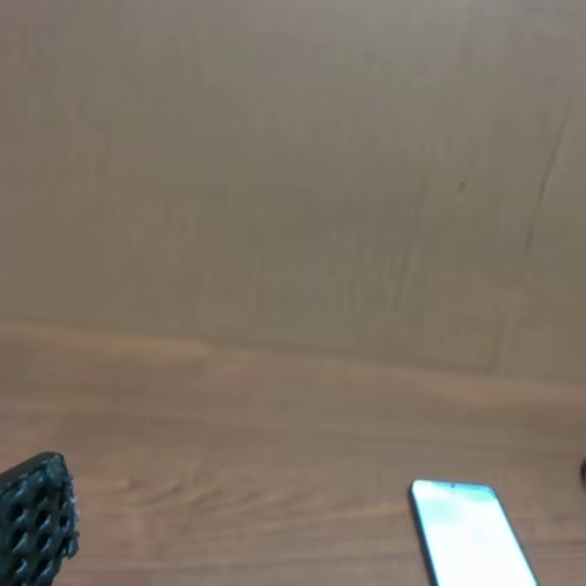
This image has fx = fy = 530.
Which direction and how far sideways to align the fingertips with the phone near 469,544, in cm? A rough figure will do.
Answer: 11 cm to the right
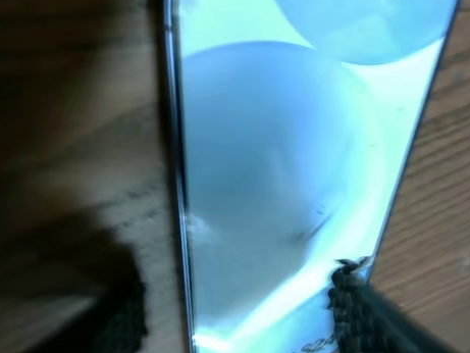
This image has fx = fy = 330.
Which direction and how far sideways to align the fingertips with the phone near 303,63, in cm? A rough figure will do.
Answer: 2 cm to the right
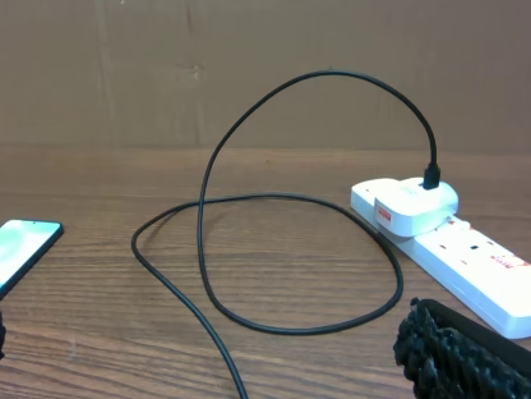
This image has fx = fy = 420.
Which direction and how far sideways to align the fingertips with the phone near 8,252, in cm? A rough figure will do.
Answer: 21 cm to the left
